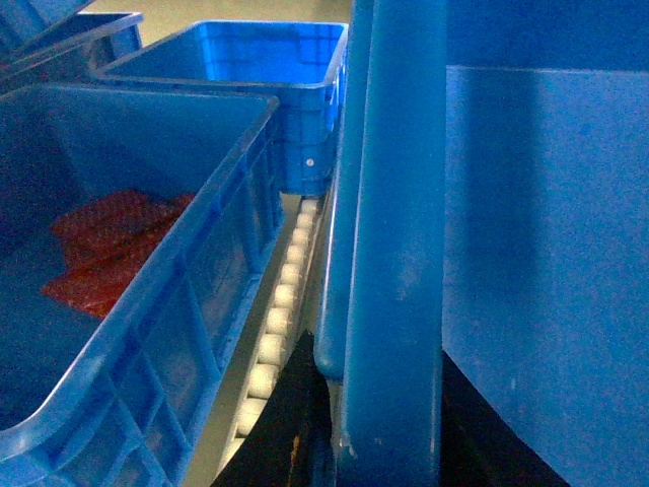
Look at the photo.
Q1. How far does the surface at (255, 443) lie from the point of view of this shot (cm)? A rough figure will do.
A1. I'd say 7 cm.

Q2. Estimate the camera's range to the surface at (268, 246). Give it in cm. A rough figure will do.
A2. 48 cm, roughly.

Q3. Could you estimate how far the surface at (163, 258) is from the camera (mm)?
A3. I'd say 246 mm.

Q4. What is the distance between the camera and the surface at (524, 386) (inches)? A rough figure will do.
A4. Maybe 8 in.

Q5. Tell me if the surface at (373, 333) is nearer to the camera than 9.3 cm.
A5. yes

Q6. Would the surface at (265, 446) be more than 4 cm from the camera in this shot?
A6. yes

